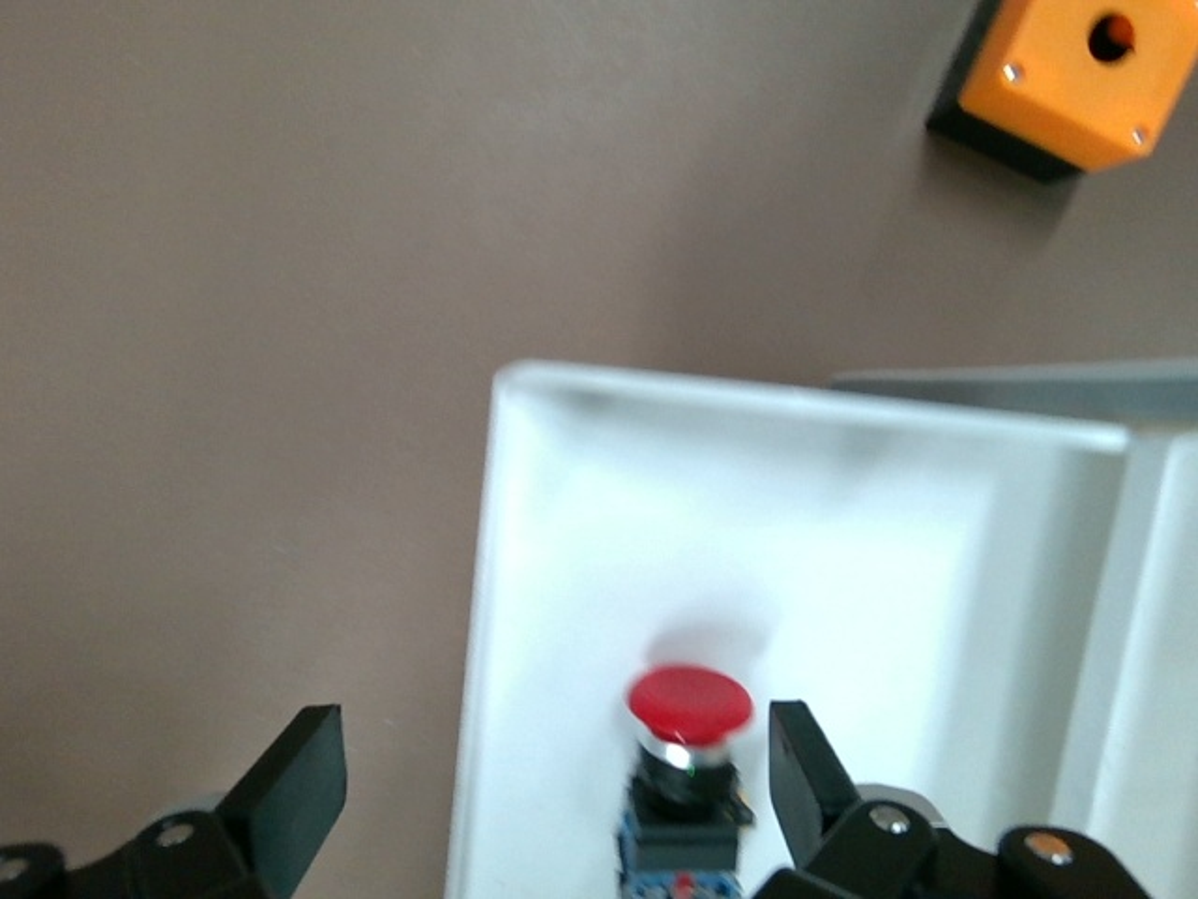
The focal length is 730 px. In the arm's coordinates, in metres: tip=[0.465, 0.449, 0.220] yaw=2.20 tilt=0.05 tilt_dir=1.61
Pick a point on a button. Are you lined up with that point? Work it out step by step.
Button: pixel (691, 751)
Going straight down, the gripper lands at: (559, 611)
Offset right in the image ≈ 0.038 m
Offset up in the image ≈ -0.035 m
Image right, in the arm's axes = (cos(yaw), sin(yaw)) = (cos(2.20), sin(2.20)) = (-0.589, 0.808)
Image up, in the arm's axes = (-sin(yaw), cos(yaw)) = (-0.808, -0.589)
Move = offset right · image right + offset up · image up = 0.038 · (-0.589, 0.808) + (-0.035) · (-0.808, -0.589) = (0.006, 0.051) m
Target = tip + move = (0.465, 0.449) + (0.006, 0.051) = (0.471, 0.500) m
Length of the move = √(0.006² + 0.051²) = 0.051 m
Lined up (within 0.02 m)? 0.051 ≥ 0.02, so no
